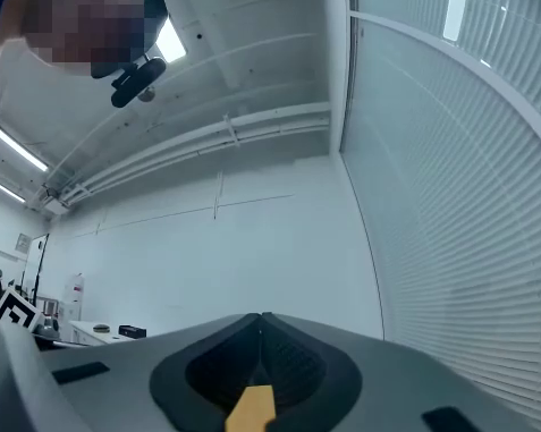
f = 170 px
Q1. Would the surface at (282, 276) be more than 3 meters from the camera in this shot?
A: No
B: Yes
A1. A

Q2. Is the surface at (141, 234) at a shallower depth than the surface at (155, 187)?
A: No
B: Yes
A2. B

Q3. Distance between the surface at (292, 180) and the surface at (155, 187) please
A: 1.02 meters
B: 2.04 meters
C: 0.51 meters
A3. B

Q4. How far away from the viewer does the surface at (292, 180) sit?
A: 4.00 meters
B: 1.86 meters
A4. B

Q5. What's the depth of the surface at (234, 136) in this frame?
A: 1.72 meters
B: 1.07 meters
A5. A

